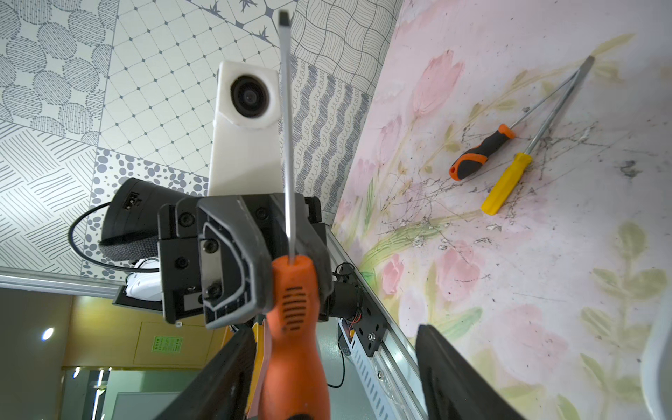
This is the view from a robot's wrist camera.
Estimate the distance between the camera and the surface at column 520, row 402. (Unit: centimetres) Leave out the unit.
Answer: 21.4
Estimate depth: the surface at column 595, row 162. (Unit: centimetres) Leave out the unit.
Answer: 20.4
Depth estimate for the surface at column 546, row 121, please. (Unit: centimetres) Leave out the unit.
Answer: 24.0
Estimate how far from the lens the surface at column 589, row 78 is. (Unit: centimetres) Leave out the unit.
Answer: 22.2
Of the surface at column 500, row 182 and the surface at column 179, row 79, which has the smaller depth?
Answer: surface at column 500, row 182
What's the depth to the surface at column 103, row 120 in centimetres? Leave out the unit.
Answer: 52.9
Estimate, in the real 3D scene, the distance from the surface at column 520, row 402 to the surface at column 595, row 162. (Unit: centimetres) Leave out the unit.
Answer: 21.1
